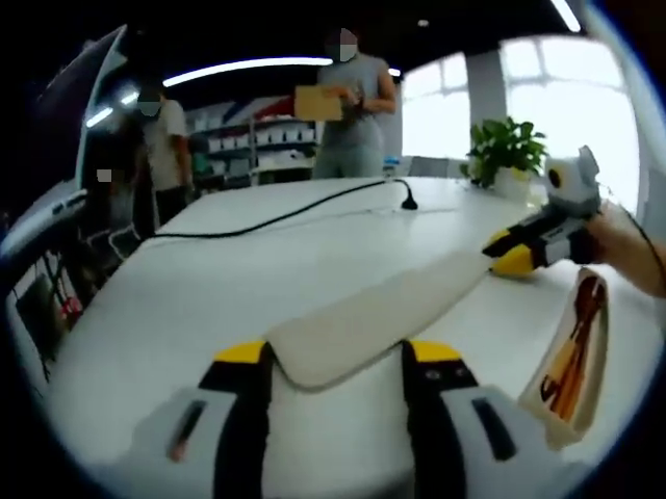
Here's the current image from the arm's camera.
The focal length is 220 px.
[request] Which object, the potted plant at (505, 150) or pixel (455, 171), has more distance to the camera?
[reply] Pixel (455, 171).
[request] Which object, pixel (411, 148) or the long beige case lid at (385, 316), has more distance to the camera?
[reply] Pixel (411, 148).
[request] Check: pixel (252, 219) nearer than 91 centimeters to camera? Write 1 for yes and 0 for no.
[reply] 1
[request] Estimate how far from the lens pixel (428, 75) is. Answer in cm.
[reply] It's roughly 261.8 centimeters from the lens.
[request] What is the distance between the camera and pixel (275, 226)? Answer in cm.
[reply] It's roughly 34.4 centimeters from the lens.
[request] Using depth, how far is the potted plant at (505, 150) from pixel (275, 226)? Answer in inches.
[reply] About 36.1 inches.
